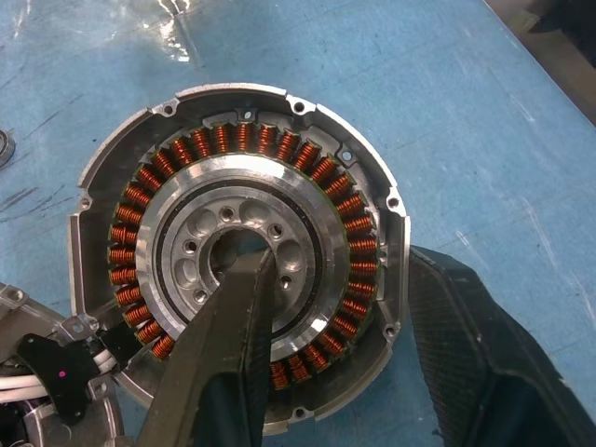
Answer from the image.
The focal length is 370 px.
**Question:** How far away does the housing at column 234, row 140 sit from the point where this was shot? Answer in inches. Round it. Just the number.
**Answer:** 4

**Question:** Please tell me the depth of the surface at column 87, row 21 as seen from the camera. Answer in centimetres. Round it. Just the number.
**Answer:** 18

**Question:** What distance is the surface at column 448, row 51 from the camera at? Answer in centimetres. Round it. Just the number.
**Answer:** 16

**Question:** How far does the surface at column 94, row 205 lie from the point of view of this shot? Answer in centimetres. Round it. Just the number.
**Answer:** 11

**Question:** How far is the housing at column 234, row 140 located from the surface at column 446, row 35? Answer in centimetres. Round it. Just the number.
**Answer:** 11

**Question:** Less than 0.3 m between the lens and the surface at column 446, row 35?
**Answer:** yes

